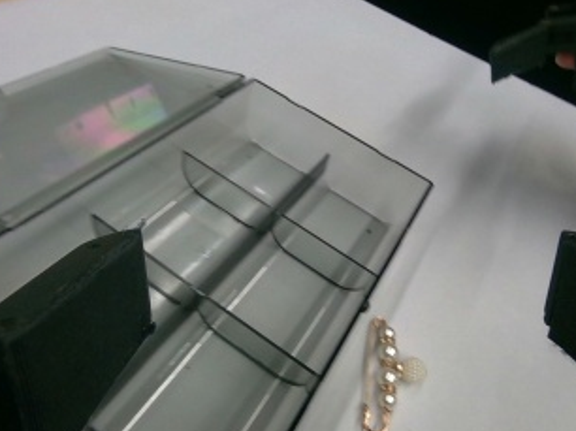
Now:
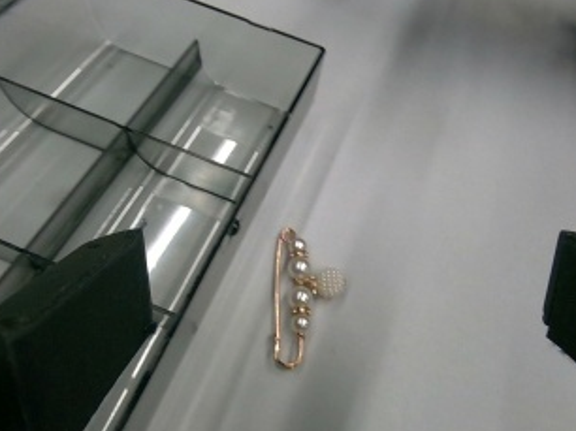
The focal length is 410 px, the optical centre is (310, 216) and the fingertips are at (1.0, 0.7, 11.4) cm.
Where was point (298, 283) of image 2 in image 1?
[387, 364]
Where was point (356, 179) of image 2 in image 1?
[435, 288]
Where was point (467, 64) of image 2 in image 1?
[518, 211]
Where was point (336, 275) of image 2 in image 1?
[419, 364]
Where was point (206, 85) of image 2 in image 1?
[322, 188]
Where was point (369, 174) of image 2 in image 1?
[445, 285]
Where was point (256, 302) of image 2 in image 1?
[350, 373]
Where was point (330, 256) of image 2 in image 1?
[413, 348]
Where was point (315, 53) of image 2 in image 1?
[425, 185]
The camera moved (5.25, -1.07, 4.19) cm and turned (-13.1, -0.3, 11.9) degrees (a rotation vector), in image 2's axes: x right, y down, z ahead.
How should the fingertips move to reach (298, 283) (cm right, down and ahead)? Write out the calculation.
Match in image 1: (387, 364)
Lens distortion: small
Corrected for the turn = (387, 364) rotated by (13.1, 0.3, -11.9) degrees = (403, 247)
Parallax in x = 403 - 298 = 105 px
Pixels from centre = 403 - 310 = 93 px
Depth = (focal length · move right - pixels from centre · move ahead) / parallax = (410 · 5.25 - 93 · 4.19) / 105 = (2152.5 - 389.67) / 105 = 1762.83 / 105 = 16.8 cm
Right of the camera = (x - centre x) · depth / focal length = (298 - 310) · 16.8 / 410 = -0.5 cm
Down from the camera = (y - centre y) · depth / focal length = (283 - 216) · 16.8 / 410 = 2.7 cm
Offset = (right, down, depth) - fingertips = (-0.5, 2.7, 16.8) - (1.0, 0.7, 11.4) = (-1.5, 2.0, 5.4) cm
Would closing now pinch that exact spot? no
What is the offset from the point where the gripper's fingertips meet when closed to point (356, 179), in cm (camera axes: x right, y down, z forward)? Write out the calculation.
Match in image 1: (435, 288)
Lens distortion: small
Corrected for the turn = (435, 288) rotated by (13.1, 0.3, -11.9) degrees = (439, 167)
Parallax in x = 439 - 356 = 83 px
Pixels from centre = 439 - 310 = 129 px
Depth = (focal length · move right - pixels from centre · move ahead) / parallax = (410 · 5.25 - 129 · 4.19) / 83 = (2152.5 - 540.51) / 83 = 1611.99 / 83 = 19.4 cm
Right of the camera = (x - centre x) · depth / focal length = (356 - 310) · 19.4 / 410 = 2.2 cm
Down from the camera = (y - centre y) · depth / focal length = (179 - 216) · 19.4 / 410 = -1.8 cm
Offset = (right, down, depth) - fingertips = (2.2, -1.8, 19.4) - (1.0, 0.7, 11.4) = (1.2, -2.5, 8.0) cm
Would closing now pinch that exact spot? no
